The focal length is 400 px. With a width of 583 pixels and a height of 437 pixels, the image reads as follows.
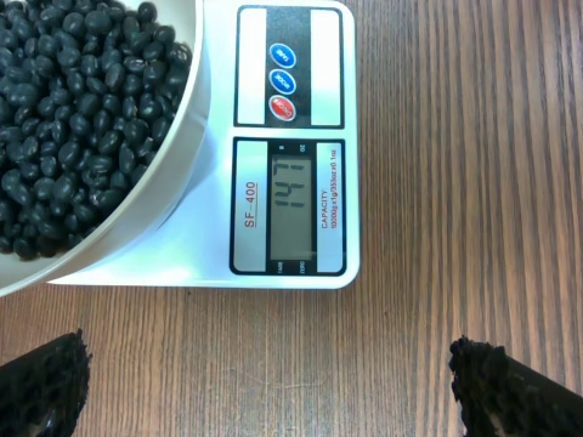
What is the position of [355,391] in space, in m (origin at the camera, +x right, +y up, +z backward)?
(0.032, -0.086, -0.197)

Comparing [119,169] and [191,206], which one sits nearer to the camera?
[119,169]

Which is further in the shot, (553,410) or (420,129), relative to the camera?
(420,129)

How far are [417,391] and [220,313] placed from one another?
0.348 ft

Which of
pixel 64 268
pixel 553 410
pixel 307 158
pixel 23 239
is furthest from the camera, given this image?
pixel 307 158

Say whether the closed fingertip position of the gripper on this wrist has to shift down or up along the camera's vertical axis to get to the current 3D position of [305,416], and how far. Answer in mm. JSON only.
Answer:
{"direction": "down", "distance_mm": 65}

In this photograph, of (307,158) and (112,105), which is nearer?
(112,105)

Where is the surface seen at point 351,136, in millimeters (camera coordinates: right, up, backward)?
(30, 41, -200)

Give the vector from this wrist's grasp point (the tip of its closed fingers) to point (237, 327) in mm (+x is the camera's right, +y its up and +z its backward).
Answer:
(-25, -22, -109)

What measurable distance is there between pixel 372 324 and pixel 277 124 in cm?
11.2

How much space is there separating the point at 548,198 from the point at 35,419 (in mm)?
231

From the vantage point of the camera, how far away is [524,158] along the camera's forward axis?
0.210 m

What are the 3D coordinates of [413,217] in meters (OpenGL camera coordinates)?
(0.064, 0.000, -0.208)

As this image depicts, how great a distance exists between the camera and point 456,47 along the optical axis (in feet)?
0.725

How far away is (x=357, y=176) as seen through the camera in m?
0.198

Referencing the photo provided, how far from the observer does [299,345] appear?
0.661ft

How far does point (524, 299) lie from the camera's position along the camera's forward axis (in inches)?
7.85

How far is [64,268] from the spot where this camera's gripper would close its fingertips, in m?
0.068

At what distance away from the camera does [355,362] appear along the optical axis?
199 mm

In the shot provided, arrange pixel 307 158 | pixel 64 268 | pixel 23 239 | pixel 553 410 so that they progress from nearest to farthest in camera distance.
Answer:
1. pixel 553 410
2. pixel 64 268
3. pixel 23 239
4. pixel 307 158

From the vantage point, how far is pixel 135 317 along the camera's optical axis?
0.208m

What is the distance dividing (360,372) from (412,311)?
40mm

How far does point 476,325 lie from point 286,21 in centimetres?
18.5

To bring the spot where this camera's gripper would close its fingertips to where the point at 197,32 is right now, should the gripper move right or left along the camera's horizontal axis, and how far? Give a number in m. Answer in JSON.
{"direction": "left", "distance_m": 0.024}

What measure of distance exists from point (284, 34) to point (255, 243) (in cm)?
11.0

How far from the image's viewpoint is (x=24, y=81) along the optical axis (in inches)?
6.63

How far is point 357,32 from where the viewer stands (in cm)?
22.5
